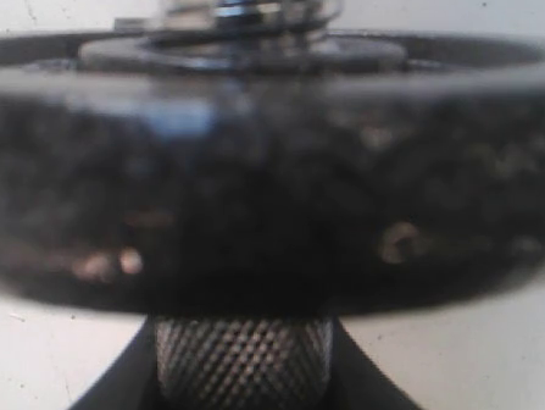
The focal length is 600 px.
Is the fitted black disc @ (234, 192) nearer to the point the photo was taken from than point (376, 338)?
yes
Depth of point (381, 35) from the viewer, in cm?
14.1 cm.
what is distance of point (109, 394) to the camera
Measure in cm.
The depth is 8.3 cm.
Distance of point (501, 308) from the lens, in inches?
Approximately 6.1 in.
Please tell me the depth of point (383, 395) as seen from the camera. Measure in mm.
84 mm or so.
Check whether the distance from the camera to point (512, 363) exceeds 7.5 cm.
yes
